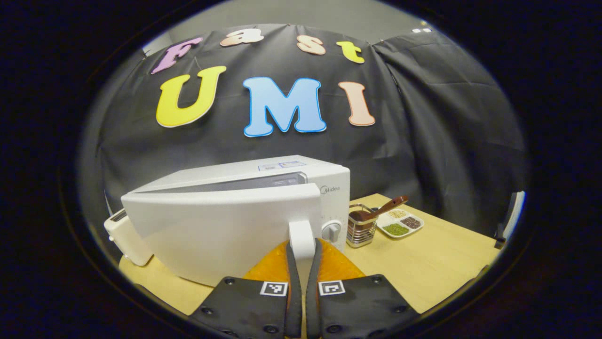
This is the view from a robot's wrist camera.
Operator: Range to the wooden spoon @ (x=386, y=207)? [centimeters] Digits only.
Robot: 28.8
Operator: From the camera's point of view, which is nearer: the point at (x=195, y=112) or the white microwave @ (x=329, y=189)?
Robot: white microwave @ (x=329, y=189)
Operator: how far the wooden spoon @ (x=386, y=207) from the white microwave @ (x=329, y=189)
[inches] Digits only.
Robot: 6.6
